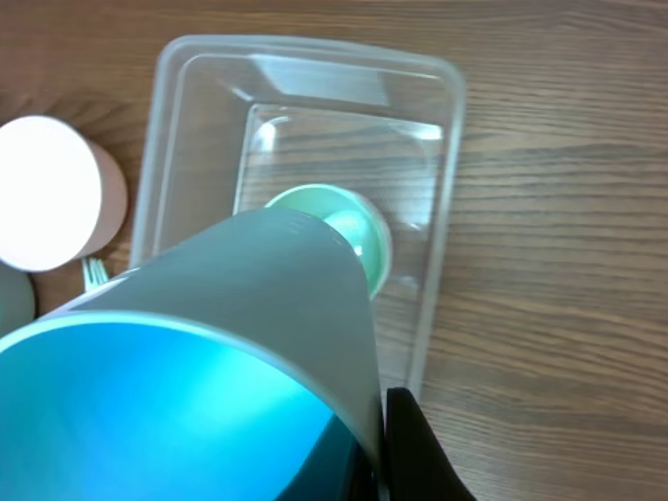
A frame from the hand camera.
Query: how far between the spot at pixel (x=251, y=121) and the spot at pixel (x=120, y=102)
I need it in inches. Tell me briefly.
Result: Estimated: 4.9 in.
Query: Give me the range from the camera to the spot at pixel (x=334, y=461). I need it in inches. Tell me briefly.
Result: 2.5 in.
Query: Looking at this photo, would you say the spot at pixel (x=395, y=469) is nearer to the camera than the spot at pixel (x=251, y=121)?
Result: Yep.
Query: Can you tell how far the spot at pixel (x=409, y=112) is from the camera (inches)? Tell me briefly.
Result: Around 12.9 in.
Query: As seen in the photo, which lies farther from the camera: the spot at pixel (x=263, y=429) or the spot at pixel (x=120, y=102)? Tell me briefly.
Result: It's the spot at pixel (x=120, y=102).
